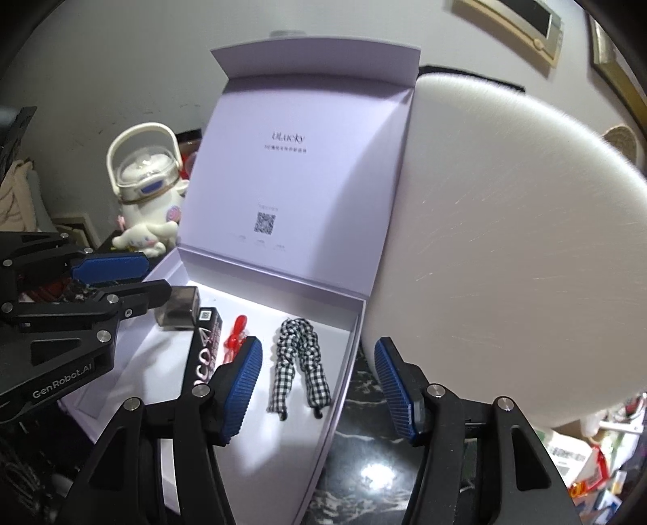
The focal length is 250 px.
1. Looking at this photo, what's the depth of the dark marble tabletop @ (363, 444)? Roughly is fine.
18 cm or so.
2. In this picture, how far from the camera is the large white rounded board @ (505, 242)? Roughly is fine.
10 cm.
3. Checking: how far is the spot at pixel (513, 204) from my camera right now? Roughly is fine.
I'd estimate 9 cm.
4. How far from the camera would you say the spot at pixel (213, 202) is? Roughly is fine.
Its depth is about 24 cm.
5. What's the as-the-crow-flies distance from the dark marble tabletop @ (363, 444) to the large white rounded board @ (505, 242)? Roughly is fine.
It comes to 19 cm.
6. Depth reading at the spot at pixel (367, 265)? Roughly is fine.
About 22 cm from the camera.
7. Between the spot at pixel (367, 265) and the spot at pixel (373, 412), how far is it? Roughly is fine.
Around 14 cm, point to point.
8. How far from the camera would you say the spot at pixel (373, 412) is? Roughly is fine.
It's 20 cm away.
